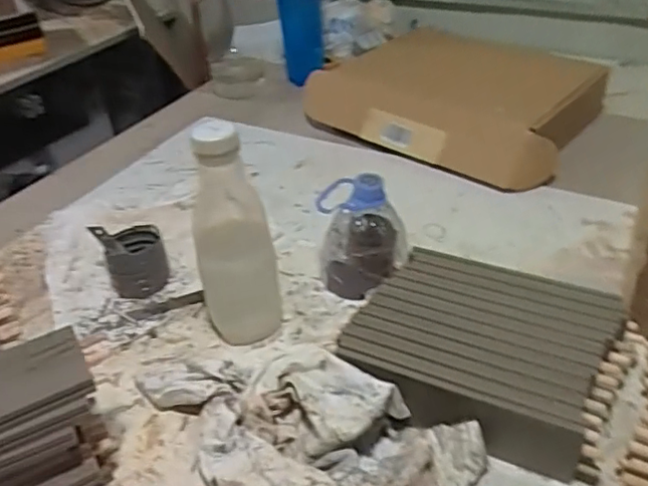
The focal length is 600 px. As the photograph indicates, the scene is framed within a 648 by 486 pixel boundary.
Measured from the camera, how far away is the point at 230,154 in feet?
1.67

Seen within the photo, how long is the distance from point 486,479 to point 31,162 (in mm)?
1807

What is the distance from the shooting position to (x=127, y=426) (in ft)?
1.80

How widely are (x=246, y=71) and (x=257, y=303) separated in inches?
25.28

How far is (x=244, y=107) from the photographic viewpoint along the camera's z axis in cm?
118.4

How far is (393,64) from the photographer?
1.09 meters

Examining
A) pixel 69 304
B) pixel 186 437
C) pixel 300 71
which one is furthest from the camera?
pixel 300 71

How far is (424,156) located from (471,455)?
498 mm

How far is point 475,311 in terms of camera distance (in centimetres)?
54.6

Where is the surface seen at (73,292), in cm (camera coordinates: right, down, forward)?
(-29.6, 5.9, 71.7)

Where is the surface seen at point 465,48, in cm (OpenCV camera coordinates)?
(26.0, -35.7, 110.1)

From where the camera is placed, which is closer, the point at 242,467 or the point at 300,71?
the point at 242,467

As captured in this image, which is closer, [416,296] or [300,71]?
[416,296]

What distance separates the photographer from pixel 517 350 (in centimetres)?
50.7

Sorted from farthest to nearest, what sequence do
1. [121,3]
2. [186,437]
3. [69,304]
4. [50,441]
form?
[121,3] → [69,304] → [186,437] → [50,441]

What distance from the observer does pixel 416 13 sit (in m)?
1.30

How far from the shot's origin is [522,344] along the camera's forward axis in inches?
20.10

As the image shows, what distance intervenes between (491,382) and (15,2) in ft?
6.44

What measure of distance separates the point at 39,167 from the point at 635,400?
181.0 centimetres

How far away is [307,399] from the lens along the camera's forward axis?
1.612 ft

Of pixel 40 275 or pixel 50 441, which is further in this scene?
pixel 40 275

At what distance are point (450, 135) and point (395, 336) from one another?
406 mm

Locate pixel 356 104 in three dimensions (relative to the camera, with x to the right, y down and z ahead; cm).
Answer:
(6.0, -25.7, 112.1)
